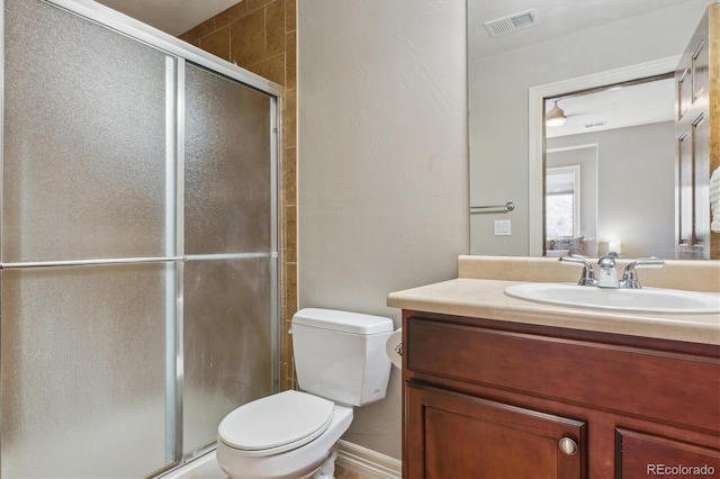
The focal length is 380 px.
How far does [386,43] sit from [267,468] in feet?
5.52

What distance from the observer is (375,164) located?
1698 millimetres

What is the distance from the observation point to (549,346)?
0.79 meters

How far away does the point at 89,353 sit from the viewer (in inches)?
52.4

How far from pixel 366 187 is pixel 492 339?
1.02m

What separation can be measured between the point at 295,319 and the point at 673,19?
1695mm

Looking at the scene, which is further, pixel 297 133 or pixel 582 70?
pixel 297 133

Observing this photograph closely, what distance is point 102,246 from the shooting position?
4.47ft

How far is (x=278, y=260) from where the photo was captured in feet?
6.66

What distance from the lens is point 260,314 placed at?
1956 millimetres

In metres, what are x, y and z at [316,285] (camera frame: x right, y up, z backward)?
(-0.21, -0.23, -1.90)

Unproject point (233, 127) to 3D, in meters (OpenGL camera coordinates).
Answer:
(-0.61, 0.54, -1.84)

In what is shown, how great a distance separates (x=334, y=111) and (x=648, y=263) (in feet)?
4.50

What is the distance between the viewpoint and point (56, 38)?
1246 millimetres

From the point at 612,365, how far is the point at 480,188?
86 centimetres

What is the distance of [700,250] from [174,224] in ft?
6.00

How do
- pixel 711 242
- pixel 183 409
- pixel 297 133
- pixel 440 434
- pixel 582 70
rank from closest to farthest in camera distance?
pixel 440 434 < pixel 711 242 < pixel 582 70 < pixel 183 409 < pixel 297 133

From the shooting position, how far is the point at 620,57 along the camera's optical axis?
1.24 metres

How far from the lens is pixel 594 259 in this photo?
1269 mm

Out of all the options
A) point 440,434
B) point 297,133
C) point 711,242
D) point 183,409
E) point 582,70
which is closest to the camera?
point 440,434

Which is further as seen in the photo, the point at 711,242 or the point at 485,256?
the point at 485,256

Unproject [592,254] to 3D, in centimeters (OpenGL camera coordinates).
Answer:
(78, -5, -129)

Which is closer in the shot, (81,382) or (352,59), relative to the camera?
(81,382)
